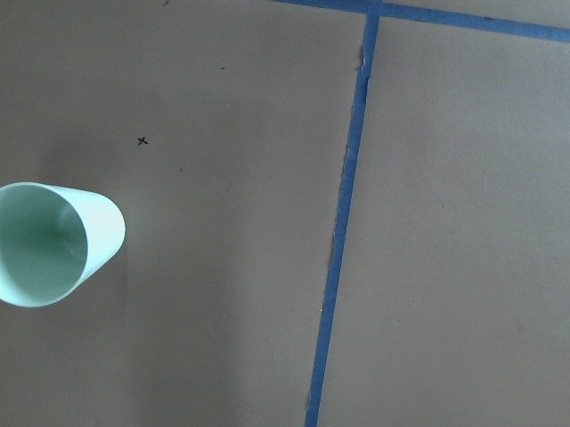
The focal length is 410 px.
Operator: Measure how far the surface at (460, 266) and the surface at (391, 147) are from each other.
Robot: Roughly 11.2 centimeters in a straight line.
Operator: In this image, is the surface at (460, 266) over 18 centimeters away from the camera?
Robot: yes
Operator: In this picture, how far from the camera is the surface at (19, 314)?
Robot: Depth: 33.4 centimeters.
